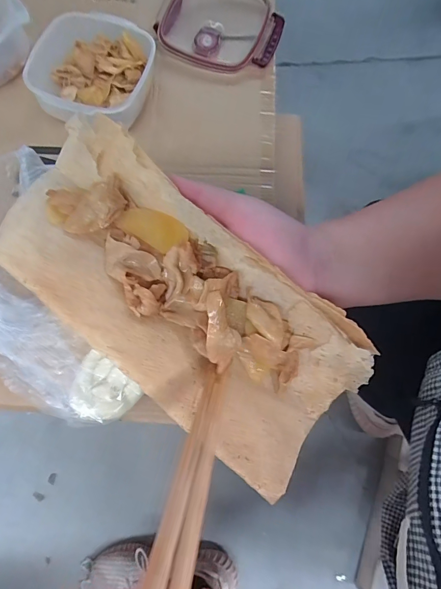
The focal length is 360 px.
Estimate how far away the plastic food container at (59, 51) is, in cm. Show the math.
Edge pixels: (22, 73), (152, 73)
Physical size: about 17.8 cm
Apparent size = 152 - 22 = 130 px
Distance from the camera = focal length * physical size / apparent size = 360 * 17.8 / 130 = 49.3 cm
